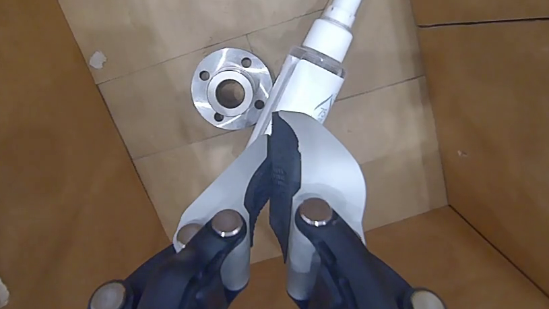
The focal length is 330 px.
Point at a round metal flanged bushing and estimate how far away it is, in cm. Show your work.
Position in the image: (232, 83)
Edges: (212, 123), (248, 51)
Apparent span = √((248 - 212)² + (123 - 51)²) = 80 px
True span ≈ 5.5 cm
Depth = focal length × true span / apparent span = 330 × 5.5 / 80 = 22.7 cm
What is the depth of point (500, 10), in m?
0.13
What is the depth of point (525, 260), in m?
0.17
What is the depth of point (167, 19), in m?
0.21
